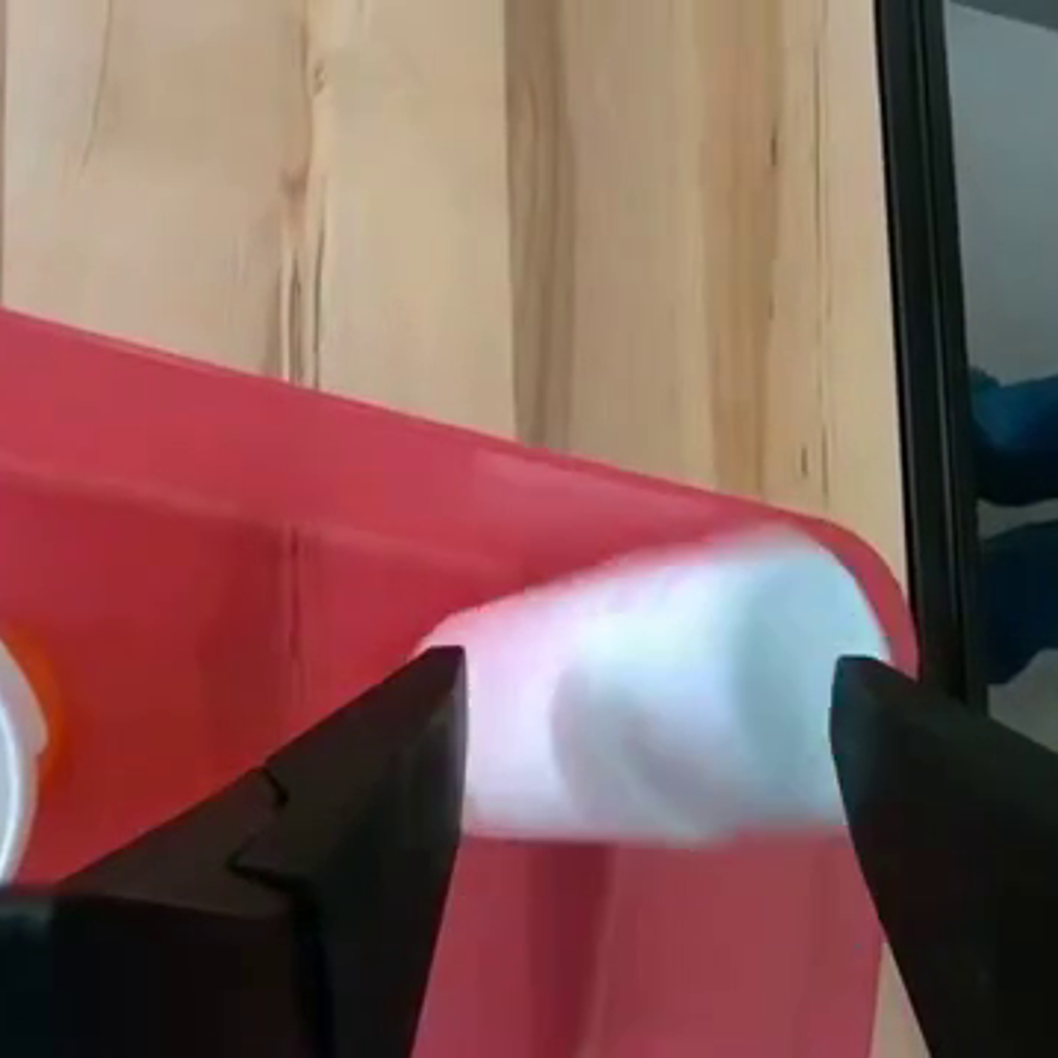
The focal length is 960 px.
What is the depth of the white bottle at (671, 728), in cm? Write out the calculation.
True size ~ 3.8 cm
Edges: (639, 556), (693, 843)
Size in pixels = sqrt((693 - 639)**2 + (843 - 556)**2) = 292 px
Distance from the camera = focal length * true size / size in pixels = 960 * 3.8 / 292 = 12.5 cm
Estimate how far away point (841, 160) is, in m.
0.223
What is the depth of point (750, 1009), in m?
0.191
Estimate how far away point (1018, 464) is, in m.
1.024
